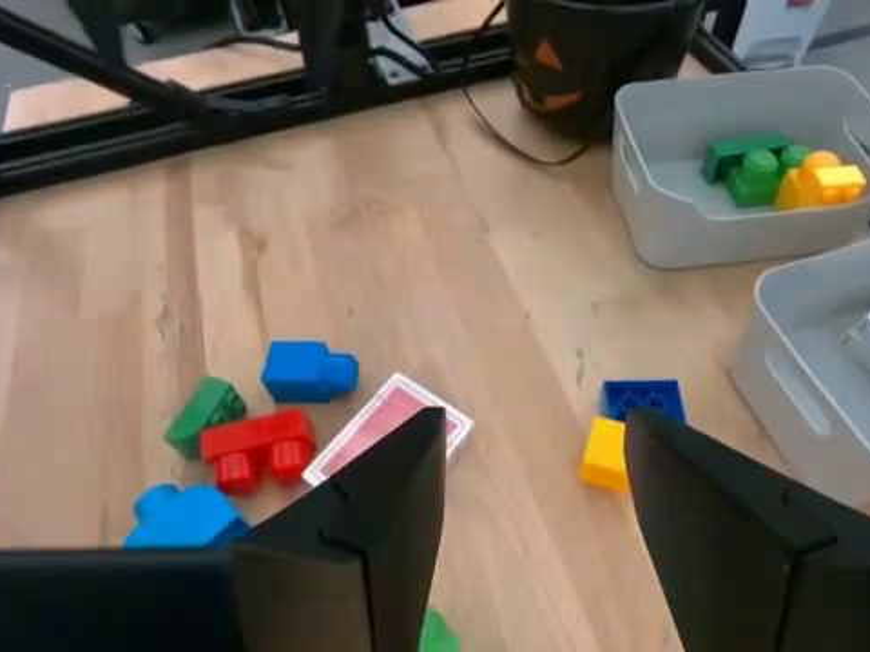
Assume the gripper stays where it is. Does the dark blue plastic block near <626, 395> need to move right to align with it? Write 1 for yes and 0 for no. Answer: 0
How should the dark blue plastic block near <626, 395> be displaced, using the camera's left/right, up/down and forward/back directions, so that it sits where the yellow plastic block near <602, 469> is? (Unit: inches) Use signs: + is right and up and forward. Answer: [-0.8, -1.6, -1.2]
